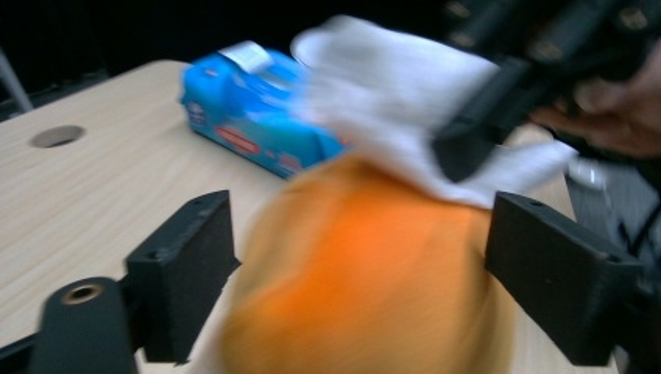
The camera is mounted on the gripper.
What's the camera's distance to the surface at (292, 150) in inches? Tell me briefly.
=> Looks like 11.2 in.
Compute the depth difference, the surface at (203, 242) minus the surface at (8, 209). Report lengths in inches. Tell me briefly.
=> Around -7.8 in, I think.
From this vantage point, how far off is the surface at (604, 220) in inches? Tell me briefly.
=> Maybe 48.0 in.
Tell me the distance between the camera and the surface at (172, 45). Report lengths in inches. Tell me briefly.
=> Roughly 43.0 in.
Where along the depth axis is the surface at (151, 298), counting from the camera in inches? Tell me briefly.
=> About 2.5 in from the camera.
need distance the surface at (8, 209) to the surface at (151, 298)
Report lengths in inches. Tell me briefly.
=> My estimate is 12.3 in.
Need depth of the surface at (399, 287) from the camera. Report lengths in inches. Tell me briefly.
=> The surface at (399, 287) sits about 3.8 in away.
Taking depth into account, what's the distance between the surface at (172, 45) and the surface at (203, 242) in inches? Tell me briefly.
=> 48.0 in
